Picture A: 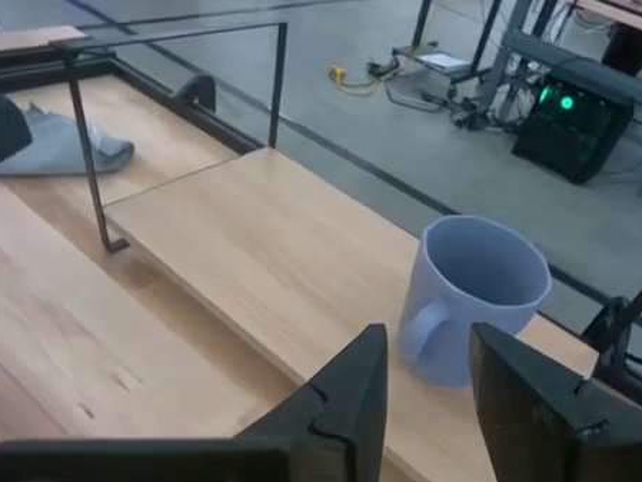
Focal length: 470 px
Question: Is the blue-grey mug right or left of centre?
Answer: right

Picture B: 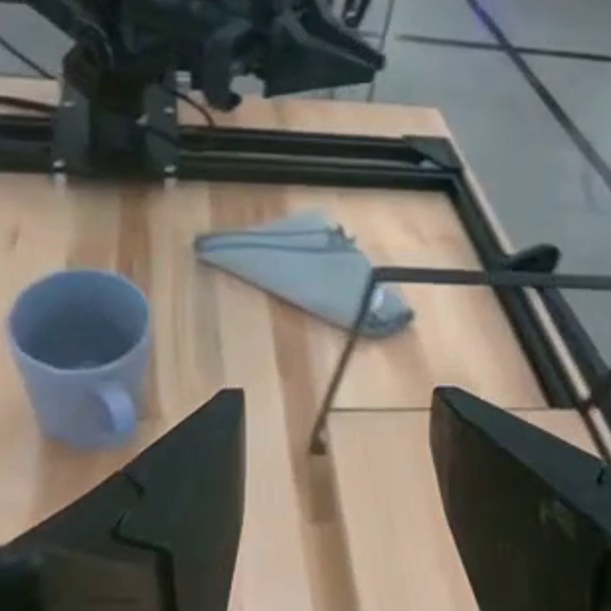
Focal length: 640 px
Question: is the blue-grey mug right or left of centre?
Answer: left

